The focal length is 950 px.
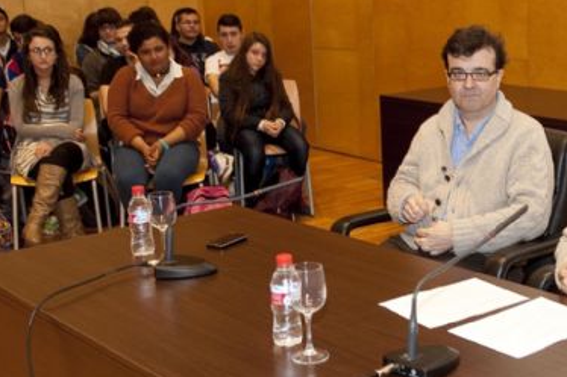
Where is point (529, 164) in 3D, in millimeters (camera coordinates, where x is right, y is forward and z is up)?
(824, 3134, 82)

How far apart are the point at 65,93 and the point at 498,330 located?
4.14 meters

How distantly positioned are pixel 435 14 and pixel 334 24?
1.31 metres

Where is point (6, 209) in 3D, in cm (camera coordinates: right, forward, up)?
(-165, 581, -13)

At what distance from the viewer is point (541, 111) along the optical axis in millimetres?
4982

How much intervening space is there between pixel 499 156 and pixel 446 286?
0.93m

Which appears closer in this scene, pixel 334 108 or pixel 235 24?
pixel 235 24

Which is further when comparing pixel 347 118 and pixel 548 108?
pixel 347 118

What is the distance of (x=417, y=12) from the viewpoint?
279 inches

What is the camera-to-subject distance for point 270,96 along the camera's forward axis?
6054 millimetres

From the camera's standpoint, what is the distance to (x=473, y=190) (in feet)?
10.7

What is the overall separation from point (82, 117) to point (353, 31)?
2.87 m

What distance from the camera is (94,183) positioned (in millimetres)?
5714

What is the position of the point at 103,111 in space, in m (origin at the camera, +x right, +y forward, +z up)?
(-1.10, 5.95, 0.48)

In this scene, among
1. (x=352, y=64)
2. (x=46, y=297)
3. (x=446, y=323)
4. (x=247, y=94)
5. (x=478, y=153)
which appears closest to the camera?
(x=446, y=323)

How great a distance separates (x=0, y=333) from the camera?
2729 millimetres

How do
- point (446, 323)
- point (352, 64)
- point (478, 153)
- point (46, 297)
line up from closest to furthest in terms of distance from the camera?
point (446, 323) → point (46, 297) → point (478, 153) → point (352, 64)

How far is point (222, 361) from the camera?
6.69 ft

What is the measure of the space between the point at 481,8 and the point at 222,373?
5026 mm

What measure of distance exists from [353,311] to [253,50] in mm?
3883

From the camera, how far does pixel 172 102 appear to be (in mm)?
5592

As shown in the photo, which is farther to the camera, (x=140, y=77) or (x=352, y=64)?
(x=352, y=64)

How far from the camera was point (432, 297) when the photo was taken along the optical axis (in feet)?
7.60
